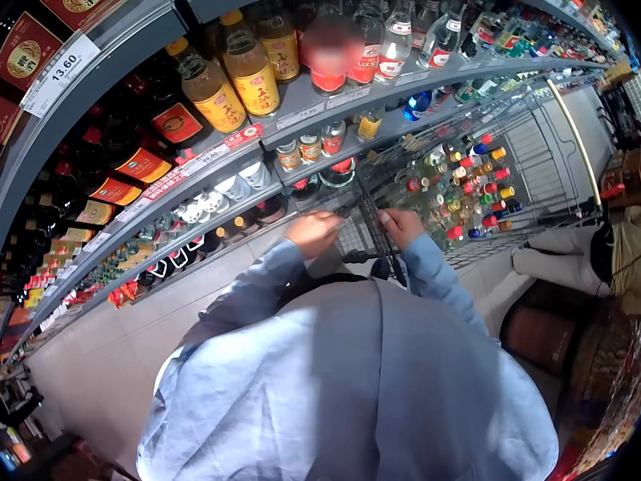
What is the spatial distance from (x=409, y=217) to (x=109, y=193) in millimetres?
571

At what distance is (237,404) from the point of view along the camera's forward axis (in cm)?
14.9

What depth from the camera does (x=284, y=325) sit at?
204 mm

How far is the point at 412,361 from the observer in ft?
0.62

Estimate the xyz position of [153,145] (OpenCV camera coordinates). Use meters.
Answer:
(-0.323, -0.186, 0.373)

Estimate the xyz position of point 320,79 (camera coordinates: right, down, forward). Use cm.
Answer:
(0.4, -30.3, 39.4)

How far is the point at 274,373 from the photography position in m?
0.17

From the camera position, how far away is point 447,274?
14.71 inches

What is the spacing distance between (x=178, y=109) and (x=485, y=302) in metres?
1.76

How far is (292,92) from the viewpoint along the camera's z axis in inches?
17.72

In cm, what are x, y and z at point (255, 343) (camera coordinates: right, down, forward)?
(-5.4, 8.7, 19.1)

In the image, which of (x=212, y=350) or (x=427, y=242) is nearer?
(x=212, y=350)

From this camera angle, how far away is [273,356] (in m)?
0.18

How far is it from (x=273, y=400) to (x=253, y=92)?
429 mm

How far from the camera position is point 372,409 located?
0.529ft

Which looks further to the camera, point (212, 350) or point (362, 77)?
point (362, 77)

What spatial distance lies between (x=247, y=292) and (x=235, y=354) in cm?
20.9

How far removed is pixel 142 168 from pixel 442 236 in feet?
2.69

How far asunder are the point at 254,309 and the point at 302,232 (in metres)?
0.16

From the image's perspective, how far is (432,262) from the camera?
38.5 cm
